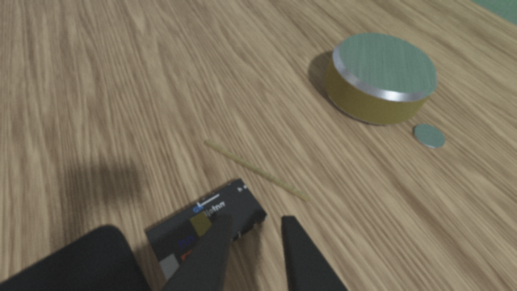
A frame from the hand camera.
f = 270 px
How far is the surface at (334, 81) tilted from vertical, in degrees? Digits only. 0
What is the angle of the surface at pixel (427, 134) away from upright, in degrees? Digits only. 90
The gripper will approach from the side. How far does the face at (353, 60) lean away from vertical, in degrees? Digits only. 90
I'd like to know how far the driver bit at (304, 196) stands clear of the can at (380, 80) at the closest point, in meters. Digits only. 0.083
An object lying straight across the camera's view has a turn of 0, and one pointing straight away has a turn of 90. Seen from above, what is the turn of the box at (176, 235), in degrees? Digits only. 35
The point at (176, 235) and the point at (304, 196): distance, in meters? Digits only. 0.081
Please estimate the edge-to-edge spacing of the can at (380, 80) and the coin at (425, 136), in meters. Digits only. 0.007
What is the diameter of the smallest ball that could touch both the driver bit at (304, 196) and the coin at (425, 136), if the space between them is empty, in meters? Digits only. 0.106
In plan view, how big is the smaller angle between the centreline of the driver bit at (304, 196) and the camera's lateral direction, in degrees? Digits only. 31
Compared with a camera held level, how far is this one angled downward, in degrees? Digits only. 54
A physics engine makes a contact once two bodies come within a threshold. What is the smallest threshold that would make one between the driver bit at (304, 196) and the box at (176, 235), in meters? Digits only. 0.013
